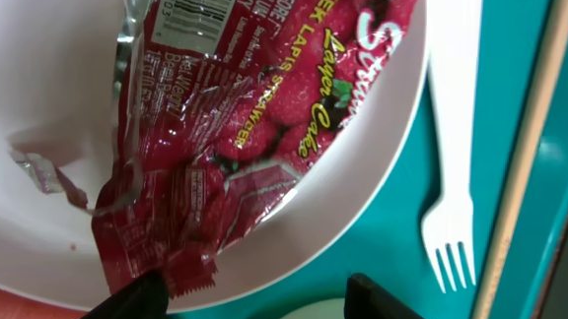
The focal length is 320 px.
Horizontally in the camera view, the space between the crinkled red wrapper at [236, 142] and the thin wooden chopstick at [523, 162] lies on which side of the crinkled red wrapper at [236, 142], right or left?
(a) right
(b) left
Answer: a
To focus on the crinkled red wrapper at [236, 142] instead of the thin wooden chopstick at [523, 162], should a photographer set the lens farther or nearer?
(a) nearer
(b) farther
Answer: a
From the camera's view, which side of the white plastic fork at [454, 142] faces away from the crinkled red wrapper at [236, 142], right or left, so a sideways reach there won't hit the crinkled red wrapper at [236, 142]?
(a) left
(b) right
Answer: b
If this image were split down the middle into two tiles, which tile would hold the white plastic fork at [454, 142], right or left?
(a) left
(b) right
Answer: b
